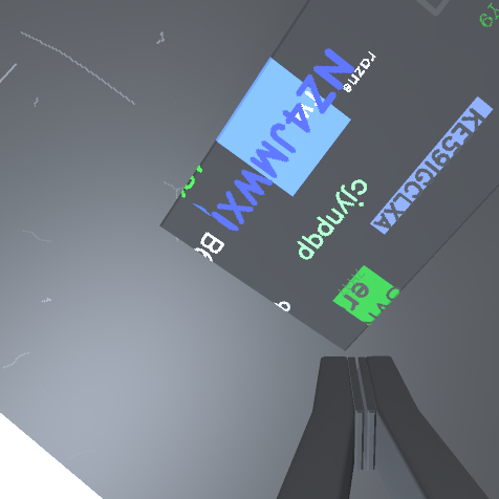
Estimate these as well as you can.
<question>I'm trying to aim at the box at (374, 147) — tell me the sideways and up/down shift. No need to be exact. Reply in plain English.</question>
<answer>Move 10mm to the right and 49mm up.</answer>
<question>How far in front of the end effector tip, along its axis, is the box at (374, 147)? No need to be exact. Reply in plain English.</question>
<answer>Around 59mm forward.</answer>
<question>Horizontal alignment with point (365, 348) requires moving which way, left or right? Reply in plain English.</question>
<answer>Right, judging by the image.</answer>
